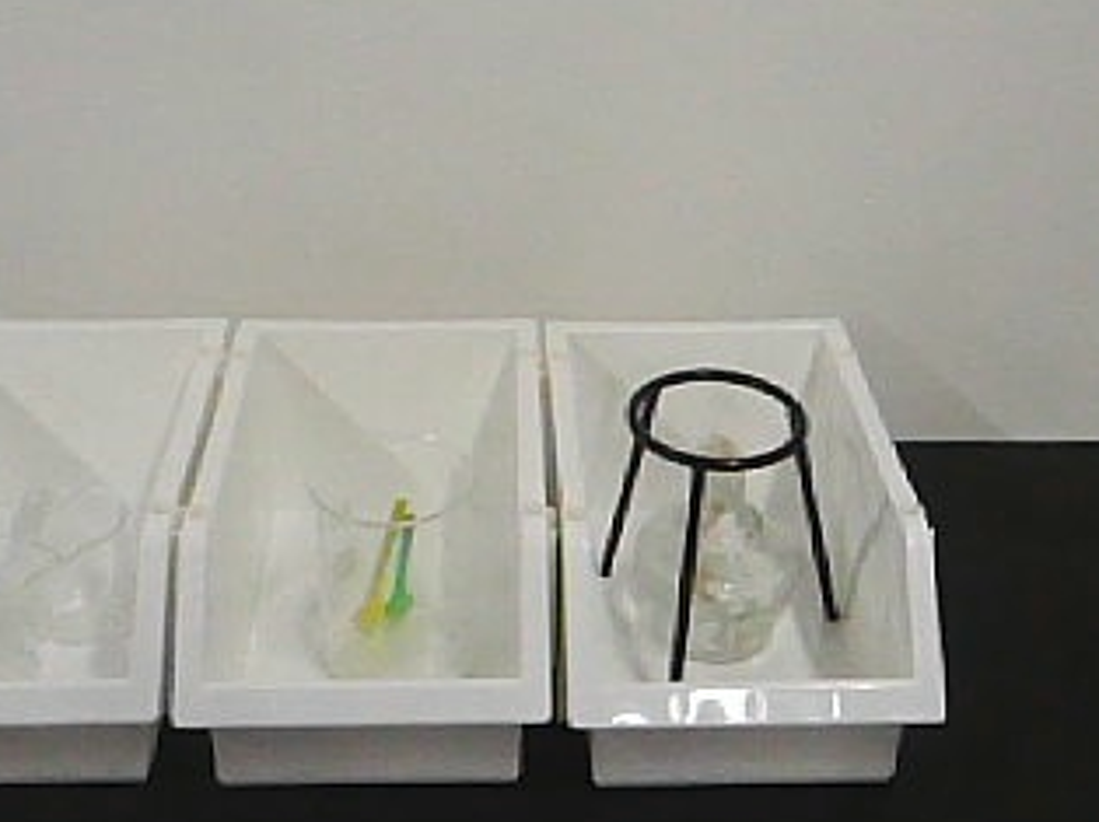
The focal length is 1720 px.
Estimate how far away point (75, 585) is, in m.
0.855
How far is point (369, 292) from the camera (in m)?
0.946
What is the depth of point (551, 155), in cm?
91.7
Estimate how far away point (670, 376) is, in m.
0.885
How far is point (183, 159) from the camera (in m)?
0.912
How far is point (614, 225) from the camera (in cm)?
93.5
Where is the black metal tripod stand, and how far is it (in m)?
(642, 407), 0.889 m
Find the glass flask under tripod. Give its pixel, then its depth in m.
(712, 582), 0.810 m
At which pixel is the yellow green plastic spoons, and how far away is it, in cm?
(390, 596), 82.1 cm
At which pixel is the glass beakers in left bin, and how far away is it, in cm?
(43, 592), 83.3 cm
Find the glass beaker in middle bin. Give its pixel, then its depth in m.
(358, 501), 0.906 m
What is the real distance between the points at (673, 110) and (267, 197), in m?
0.222
